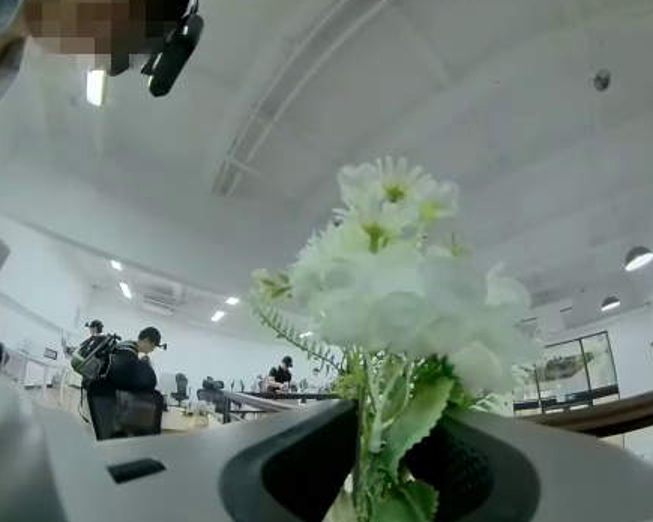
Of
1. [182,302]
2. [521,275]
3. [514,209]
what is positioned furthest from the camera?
[182,302]

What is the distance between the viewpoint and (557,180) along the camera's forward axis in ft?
7.221

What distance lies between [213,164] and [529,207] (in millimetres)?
4717

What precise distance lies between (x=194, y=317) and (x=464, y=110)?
25.598 ft

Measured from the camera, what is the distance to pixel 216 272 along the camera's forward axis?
301.6 cm

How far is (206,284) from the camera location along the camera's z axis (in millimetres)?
2895

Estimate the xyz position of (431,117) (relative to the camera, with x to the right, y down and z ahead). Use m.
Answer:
(1.078, -1.644, 2.157)

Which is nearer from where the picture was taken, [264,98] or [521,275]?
[264,98]

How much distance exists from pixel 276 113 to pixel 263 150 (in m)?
0.654

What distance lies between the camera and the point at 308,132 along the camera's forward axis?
255.7cm

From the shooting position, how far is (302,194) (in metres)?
3.405

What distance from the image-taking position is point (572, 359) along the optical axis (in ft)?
12.265

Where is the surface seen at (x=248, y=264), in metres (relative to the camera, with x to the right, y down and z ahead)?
(-1.121, 0.042, 3.300)

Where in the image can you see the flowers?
(395, 276)

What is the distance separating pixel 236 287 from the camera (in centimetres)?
312.1

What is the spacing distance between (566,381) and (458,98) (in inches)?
307.26

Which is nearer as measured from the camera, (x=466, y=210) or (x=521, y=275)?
(x=466, y=210)

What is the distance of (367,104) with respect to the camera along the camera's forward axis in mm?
2187
